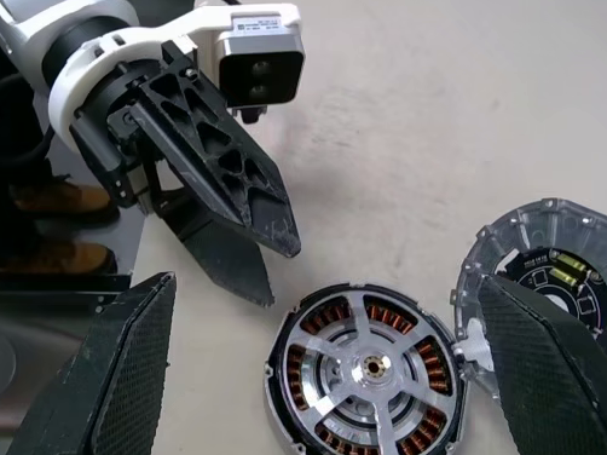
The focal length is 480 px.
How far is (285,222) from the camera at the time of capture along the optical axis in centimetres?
15.2

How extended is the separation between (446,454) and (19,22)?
250 mm

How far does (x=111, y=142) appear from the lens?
0.177m

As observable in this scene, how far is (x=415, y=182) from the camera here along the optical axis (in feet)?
1.048

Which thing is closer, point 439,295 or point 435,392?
point 435,392

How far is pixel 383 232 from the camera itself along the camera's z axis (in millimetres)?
289

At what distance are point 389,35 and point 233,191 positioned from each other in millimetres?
346

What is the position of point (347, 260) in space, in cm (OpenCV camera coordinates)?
(2.5, 1.9, 27.3)

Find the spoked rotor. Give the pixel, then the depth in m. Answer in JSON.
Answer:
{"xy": [369, 379], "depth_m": 0.206}

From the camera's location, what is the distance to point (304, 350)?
217 millimetres

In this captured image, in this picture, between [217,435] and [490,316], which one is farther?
[217,435]

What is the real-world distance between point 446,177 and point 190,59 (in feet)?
0.674

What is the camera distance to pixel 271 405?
19.9 cm

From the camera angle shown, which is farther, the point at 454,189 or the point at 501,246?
the point at 454,189

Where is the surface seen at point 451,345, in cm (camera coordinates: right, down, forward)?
(6.7, 5.3, 22.1)

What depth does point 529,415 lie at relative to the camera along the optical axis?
0.279ft

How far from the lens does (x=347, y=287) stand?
0.768 ft

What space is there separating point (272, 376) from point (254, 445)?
0.031 m
